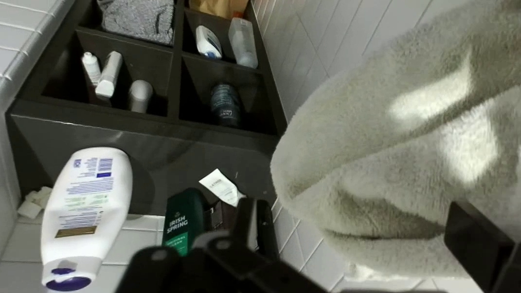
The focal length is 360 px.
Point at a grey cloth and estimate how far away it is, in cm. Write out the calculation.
Location: (137, 18)
Opposite edges: (102, 22), (171, 22)
Size in pixels = 171 − 102 = 69 px
Actual size ≈ 16.4 cm
Depth = focal length × actual size ÷ size in pixels = 360 × 16.4 ÷ 69 = 85.6 cm
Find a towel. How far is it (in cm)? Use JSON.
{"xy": [379, 139], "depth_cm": 22.4}
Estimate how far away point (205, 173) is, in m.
0.649
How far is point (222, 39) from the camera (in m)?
1.001
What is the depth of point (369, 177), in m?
0.195
